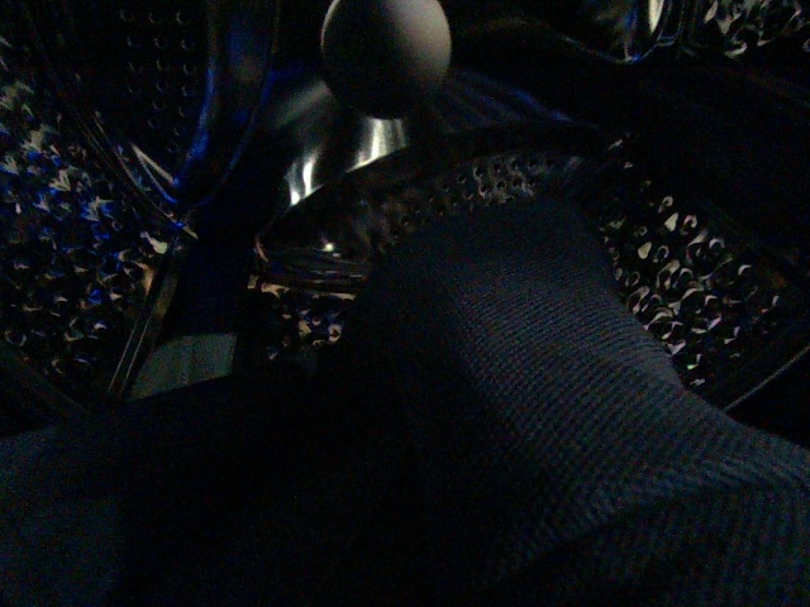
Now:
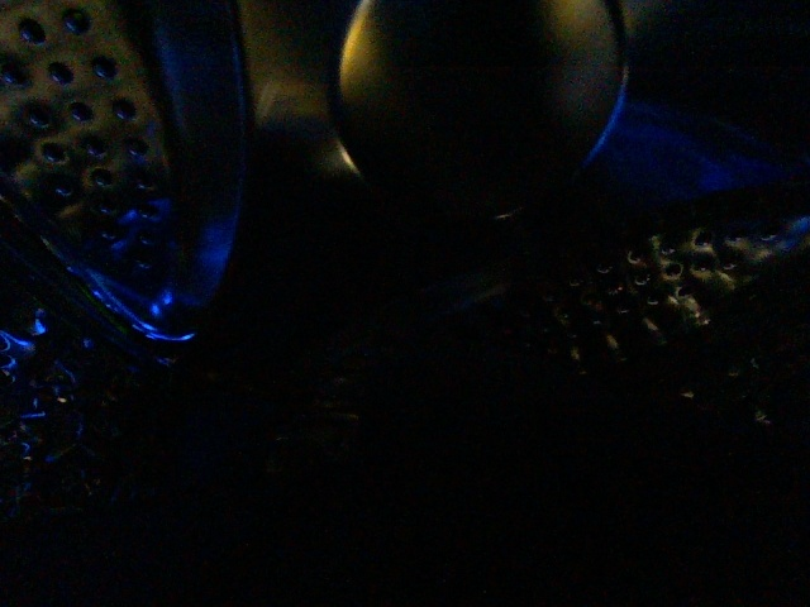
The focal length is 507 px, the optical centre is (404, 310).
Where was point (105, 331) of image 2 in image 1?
[138, 192]
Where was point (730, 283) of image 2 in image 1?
[533, 195]
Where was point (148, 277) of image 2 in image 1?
[174, 157]
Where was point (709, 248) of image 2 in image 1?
[519, 170]
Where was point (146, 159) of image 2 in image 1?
[190, 75]
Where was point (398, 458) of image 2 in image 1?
on the gripper
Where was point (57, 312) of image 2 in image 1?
[112, 172]
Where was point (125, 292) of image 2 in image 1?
[156, 166]
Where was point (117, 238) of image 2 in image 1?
[159, 126]
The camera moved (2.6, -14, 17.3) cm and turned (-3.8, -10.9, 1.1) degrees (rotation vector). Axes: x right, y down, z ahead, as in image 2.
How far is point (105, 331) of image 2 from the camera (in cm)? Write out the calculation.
Match in image 1: (138, 192)
Lens distortion: small
Corrected for the turn = (138, 192) rotated by (3.8, 10.9, -1.1) degrees = (246, 170)
Parallax in y = 170 − 331 = -161 px
Pixels from centre = 170 − 310 = -140 px
Depth = (focal length × move down − pixels from centre × move ahead) ÷ parallax = (507 × (-14) − (-140) × 17.3) ÷ (-161) = (-7098 − (-2422)) ÷ (-161) = -4676 ÷ (-161) = 29.0 cm
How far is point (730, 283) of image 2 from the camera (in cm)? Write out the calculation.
Match in image 1: (533, 195)
Lens distortion: small
Corrected for the turn = (533, 195) rotated by (3.8, 10.9, -1.1) degrees = (643, 146)
Parallax in y = 146 − 283 = -137 px
Pixels from centre = 146 − 310 = -164 px
Depth = (focal length × move down − pixels from centre × move ahead) ÷ parallax = (507 × (-14) − (-164) × 17.3) ÷ (-137) = (-7098 − (-2837.2)) ÷ (-137) = -4260.8 ÷ (-137) = 31.1 cm
